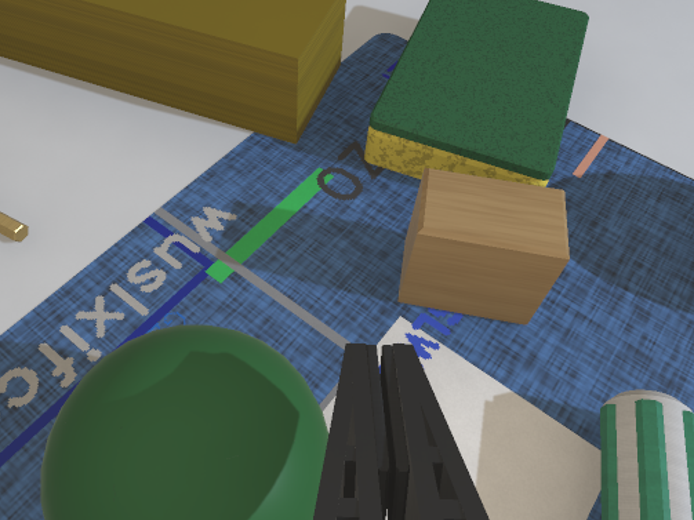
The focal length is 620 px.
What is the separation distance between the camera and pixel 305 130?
26.3 centimetres

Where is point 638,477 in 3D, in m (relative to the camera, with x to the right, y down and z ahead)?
(0.076, 0.057, 0.168)

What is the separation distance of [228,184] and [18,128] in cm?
9.4

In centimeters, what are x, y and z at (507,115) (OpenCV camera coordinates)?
(6.1, -5.6, 23.9)

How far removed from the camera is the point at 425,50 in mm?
259

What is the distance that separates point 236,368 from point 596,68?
25.2 cm

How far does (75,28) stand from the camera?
246 millimetres

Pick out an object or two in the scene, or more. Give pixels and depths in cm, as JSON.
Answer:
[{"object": "ball", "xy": [185, 455], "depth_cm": 11.8}, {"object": "block", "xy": [483, 246], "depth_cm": 18.4}, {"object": "sponge", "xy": [479, 87], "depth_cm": 24.8}]

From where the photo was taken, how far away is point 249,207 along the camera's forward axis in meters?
0.237

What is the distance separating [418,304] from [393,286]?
12 mm

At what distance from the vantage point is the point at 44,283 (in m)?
0.211

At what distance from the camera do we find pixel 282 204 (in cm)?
23.9

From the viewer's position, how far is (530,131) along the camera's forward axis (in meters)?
0.235

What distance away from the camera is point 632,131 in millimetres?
278
